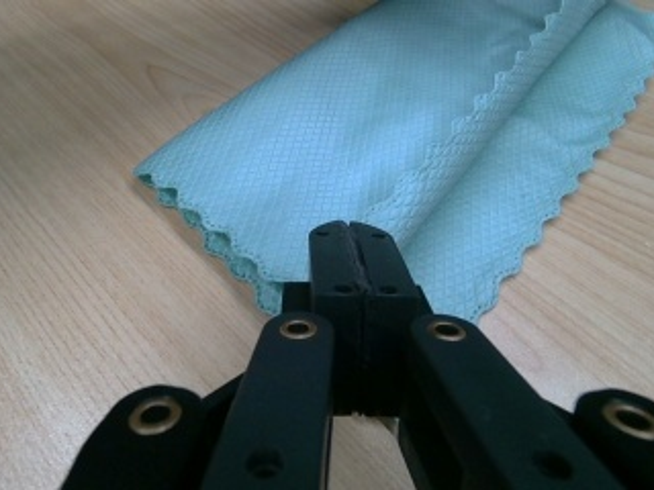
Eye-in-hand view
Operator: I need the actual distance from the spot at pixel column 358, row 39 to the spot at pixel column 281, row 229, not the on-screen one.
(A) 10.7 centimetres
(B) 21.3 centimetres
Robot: (A) 10.7 centimetres
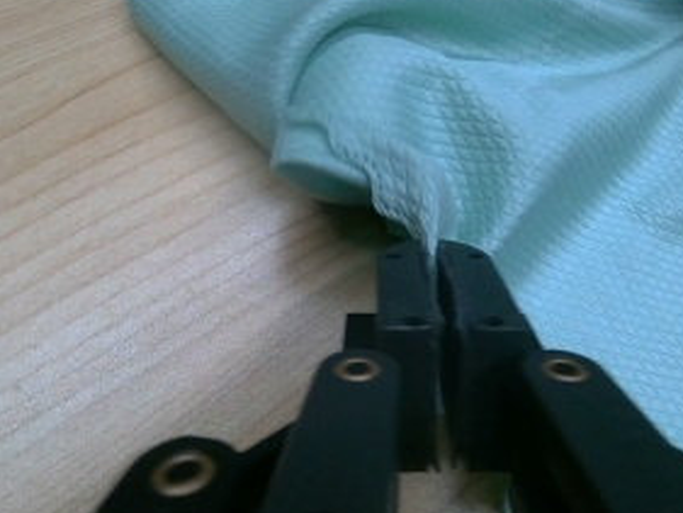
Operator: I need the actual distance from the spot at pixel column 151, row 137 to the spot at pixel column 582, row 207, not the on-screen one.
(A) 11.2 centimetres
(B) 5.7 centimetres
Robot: (A) 11.2 centimetres
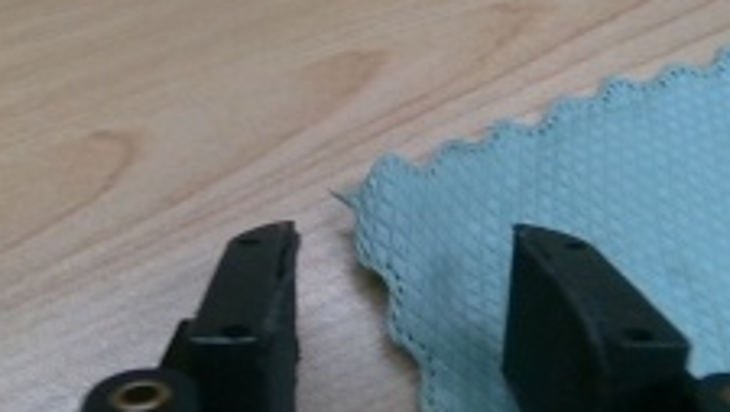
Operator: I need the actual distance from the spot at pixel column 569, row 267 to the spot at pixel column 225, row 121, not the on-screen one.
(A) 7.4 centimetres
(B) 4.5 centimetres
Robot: (A) 7.4 centimetres
